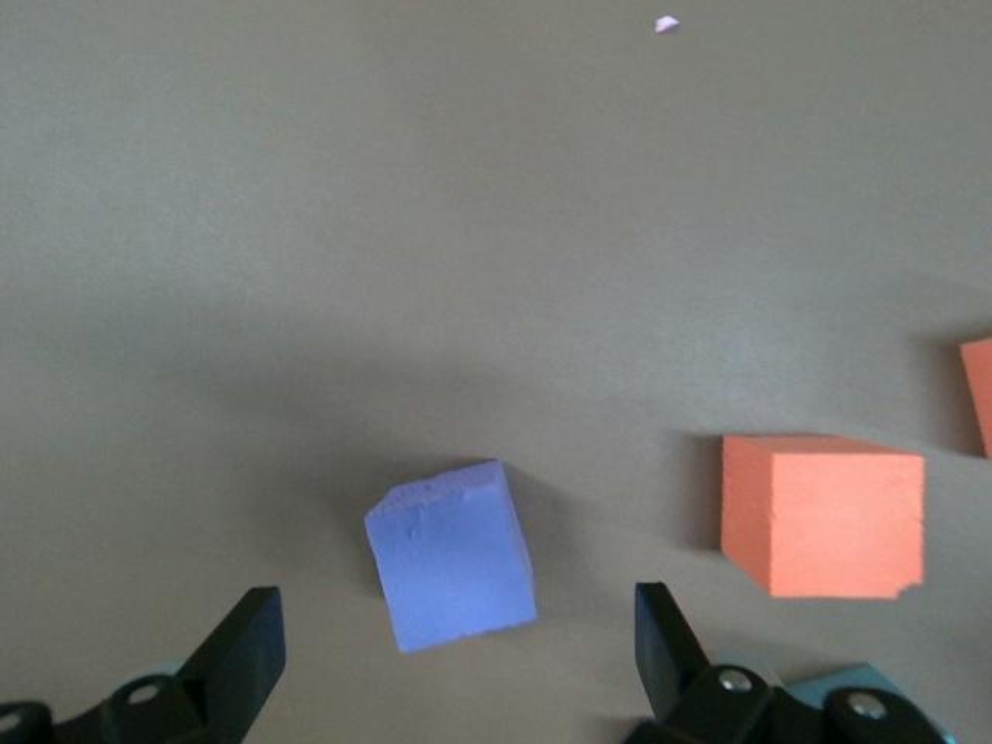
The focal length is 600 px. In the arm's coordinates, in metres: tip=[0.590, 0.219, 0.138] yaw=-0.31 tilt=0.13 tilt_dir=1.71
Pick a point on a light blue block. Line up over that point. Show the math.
Light blue block: pixel (456, 574)
Spot straight below the gripper: (482, 520)
Error right in the picture ~ -0.011 m
Error up in the picture ~ -0.022 m
Picture right, in the arm's axes = (cos(yaw), sin(yaw)) = (cos(-0.31), sin(-0.31)) = (0.952, -0.305)
Picture up, in the arm's axes = (-sin(yaw), cos(yaw)) = (0.305, 0.952)
Move = error right * picture right + error up * picture up = -0.011 * (0.952, -0.305) + (-0.022) * (0.305, 0.952) = (-0.017, -0.018) m
Target = tip + move = (0.590, 0.219) + (-0.017, -0.018) = (0.573, 0.201) m
Distance to move = sqrt((-0.017)**2 + (-0.018)**2) = 0.025 m
Lined up to begin with (within 0.02 m)? 0.025 >= 0.02, so no
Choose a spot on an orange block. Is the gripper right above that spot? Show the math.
Orange block: pixel (822, 510)
Spot straight below the gripper: (482, 520)
Error right in the picture ~ 0.138 m
Error up in the picture ~ 0.002 m
Picture right, in the arm's axes = (cos(yaw), sin(yaw)) = (cos(-0.31), sin(-0.31)) = (0.952, -0.305)
Picture up, in the arm's axes = (-sin(yaw), cos(yaw)) = (0.305, 0.952)
Move = error right * picture right + error up * picture up = 0.138 * (0.952, -0.305) + 0.002 * (0.305, 0.952) = (0.132, -0.040) m
Target = tip + move = (0.590, 0.219) + (0.132, -0.040) = (0.722, 0.179) m
Distance to move = sqrt(0.132**2 + (-0.040)**2) = 0.138 m
Lined up (within 0.02 m)? 0.138 >= 0.02, so no
